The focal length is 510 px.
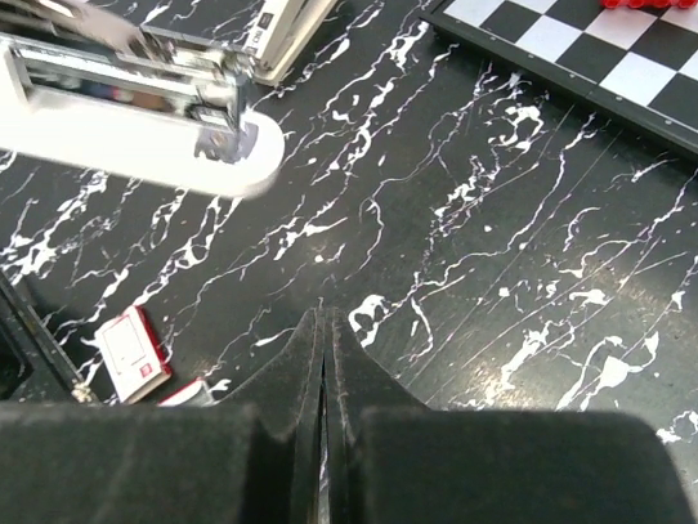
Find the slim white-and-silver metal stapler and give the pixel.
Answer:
(111, 70)

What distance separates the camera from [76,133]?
11.6 cm

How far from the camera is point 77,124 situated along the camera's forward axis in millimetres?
116

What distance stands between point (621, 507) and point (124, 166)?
11.8 centimetres

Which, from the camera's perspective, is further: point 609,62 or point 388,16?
point 388,16

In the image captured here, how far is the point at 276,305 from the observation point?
38.2cm

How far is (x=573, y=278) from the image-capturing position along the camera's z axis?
0.338 m

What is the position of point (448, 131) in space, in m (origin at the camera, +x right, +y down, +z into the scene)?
(0.079, -0.104, 0.404)

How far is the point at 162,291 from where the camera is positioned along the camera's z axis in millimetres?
411

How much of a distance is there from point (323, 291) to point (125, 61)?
0.916 feet

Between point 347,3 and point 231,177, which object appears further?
point 347,3

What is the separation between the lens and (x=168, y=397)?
37.3 cm

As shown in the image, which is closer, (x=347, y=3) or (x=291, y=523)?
(x=291, y=523)

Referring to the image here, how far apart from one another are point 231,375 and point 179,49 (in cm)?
29.2

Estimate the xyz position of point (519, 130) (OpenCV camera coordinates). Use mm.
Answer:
(130, -101, 389)

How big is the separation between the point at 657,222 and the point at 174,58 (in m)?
0.334

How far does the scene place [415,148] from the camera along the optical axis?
0.405 metres

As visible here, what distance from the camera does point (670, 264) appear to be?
0.327 meters
